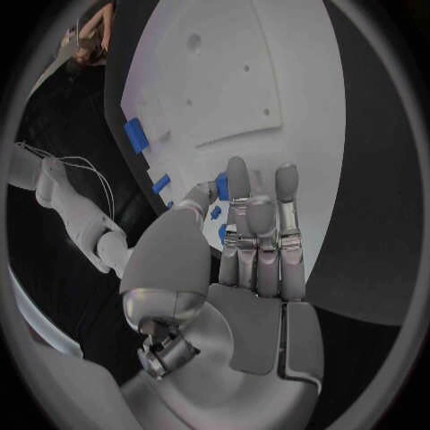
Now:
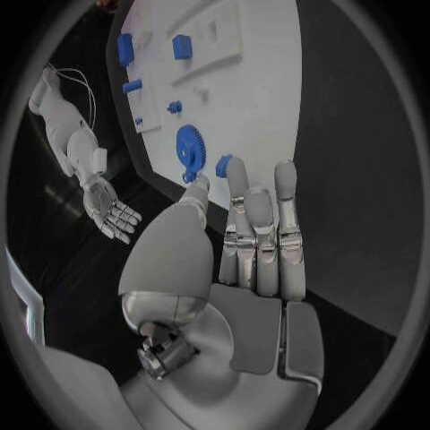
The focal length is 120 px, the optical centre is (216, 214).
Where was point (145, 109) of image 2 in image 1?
[176, 197]
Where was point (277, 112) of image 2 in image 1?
[310, 239]
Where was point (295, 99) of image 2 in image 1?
[324, 234]
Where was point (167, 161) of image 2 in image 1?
[205, 234]
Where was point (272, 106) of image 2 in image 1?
[307, 236]
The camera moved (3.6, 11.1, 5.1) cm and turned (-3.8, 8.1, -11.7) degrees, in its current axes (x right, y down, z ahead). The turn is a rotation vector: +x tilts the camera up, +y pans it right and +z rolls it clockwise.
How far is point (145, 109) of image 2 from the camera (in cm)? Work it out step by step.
Same point in image 1: (176, 197)
Lens distortion: too large to triangulate
Depth ≈ 19.3 cm
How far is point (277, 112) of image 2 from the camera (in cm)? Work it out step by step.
Same point in image 1: (310, 239)
Lens distortion: too large to triangulate
Depth ≈ 8.5 cm
